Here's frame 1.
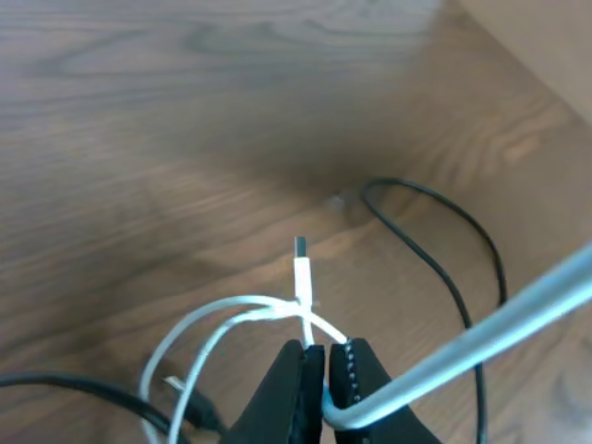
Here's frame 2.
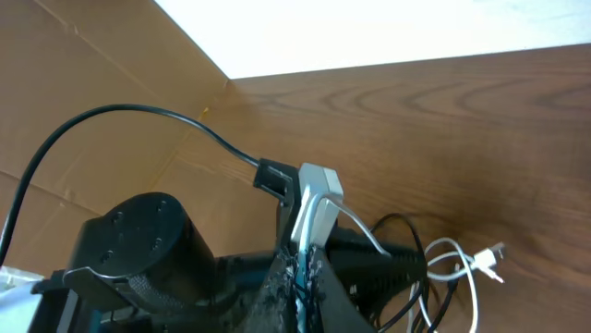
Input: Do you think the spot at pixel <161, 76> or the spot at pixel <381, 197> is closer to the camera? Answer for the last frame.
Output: the spot at pixel <381, 197>
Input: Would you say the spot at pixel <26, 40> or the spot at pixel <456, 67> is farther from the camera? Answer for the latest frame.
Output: the spot at pixel <26, 40>
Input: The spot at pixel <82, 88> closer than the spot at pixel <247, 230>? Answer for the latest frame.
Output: nope
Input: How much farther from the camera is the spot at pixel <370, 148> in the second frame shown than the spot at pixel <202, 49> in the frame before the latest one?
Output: 5.0in
